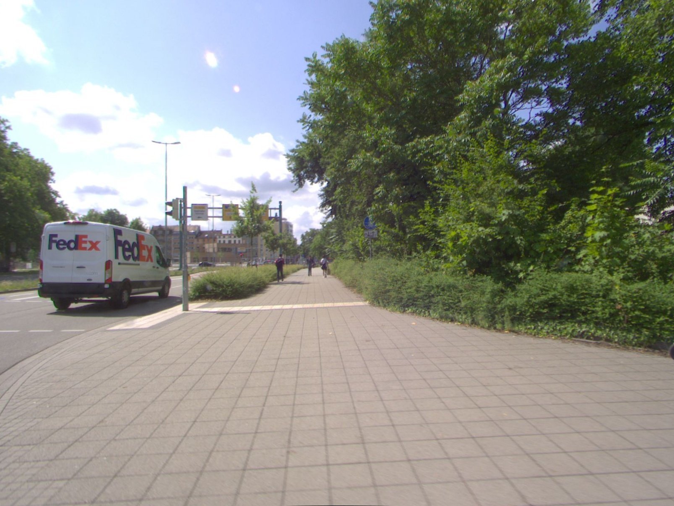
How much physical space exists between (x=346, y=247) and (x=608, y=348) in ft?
63.7

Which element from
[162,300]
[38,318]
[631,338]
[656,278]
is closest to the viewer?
[631,338]

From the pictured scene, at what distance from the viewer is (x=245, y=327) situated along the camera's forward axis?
871 cm

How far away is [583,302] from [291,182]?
100 feet

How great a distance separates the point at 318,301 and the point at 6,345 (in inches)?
324

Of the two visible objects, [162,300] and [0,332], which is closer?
[0,332]

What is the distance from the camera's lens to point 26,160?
40.0 metres

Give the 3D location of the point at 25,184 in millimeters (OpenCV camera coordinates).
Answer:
(-30288, -6358, 40383)

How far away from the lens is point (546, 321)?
7138mm

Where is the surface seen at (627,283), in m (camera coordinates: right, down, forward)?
(4.72, 0.49, 6.71)

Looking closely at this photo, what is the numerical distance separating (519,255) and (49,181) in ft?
223

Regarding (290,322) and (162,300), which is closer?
(290,322)

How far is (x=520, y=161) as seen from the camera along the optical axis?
9754 mm

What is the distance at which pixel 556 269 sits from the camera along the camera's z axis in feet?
25.2

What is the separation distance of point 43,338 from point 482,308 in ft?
28.0

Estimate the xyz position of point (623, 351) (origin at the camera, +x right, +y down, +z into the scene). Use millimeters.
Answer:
(4235, 1390, 6092)

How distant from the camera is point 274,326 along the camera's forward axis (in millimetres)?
8600

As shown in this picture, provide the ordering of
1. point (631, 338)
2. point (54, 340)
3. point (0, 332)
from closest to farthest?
1. point (631, 338)
2. point (54, 340)
3. point (0, 332)

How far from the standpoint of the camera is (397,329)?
7835 mm

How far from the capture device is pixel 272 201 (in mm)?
25111

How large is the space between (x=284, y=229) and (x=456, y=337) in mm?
47055

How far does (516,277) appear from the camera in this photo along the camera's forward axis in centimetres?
843

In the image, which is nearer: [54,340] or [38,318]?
[54,340]
